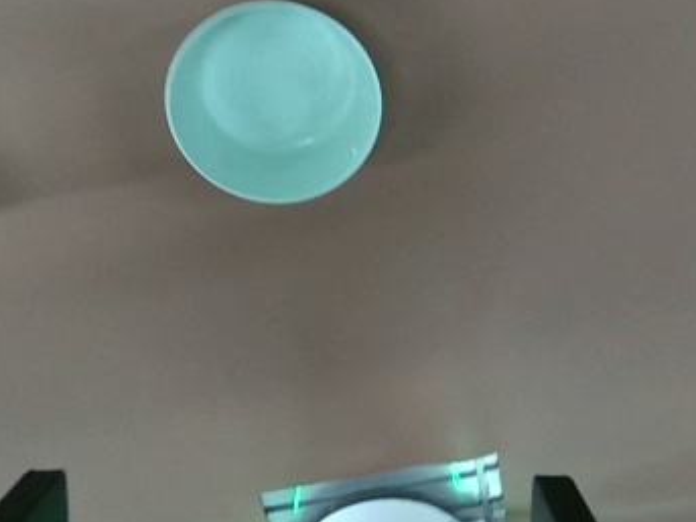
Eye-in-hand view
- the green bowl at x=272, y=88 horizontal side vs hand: left
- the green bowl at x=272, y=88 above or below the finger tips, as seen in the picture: above
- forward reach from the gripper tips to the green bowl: 32.2 centimeters
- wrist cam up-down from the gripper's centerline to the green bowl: up 9.6 centimeters
